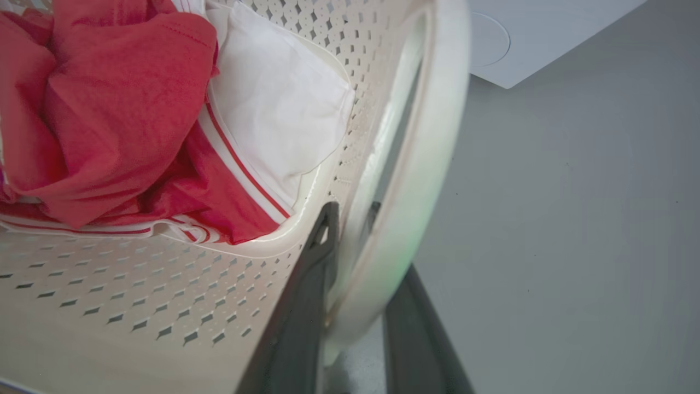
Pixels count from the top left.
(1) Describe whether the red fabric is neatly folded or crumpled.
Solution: crumpled
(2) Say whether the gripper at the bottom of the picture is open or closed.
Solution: open, around the rim
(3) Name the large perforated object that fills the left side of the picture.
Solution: a white plastic laundry basket
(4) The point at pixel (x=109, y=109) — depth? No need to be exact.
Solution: 176 millimetres
